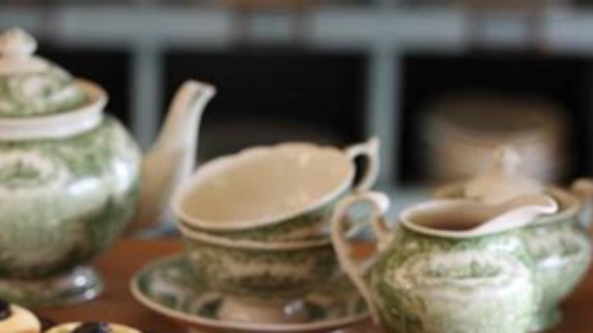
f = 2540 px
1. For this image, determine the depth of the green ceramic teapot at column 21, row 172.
1.45 metres
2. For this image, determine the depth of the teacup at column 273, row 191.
1.50 metres
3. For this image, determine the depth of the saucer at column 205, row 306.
1.47 metres
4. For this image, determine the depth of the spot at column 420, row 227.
1.36 metres
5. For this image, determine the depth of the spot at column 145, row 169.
1.53 metres
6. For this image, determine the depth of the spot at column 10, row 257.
1.47 metres
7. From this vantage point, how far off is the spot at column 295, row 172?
1.49 metres
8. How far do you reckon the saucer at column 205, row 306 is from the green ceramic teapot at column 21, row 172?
0.13 metres
